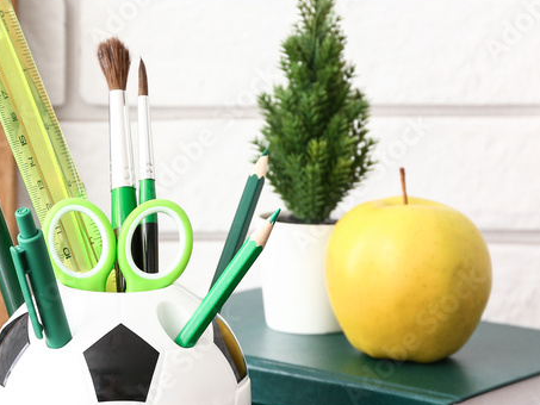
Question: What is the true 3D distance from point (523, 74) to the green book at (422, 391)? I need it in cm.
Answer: 30.2

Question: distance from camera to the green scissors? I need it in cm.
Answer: 55.2

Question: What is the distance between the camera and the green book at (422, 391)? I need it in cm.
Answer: 60.0

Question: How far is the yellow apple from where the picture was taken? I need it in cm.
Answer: 63.6

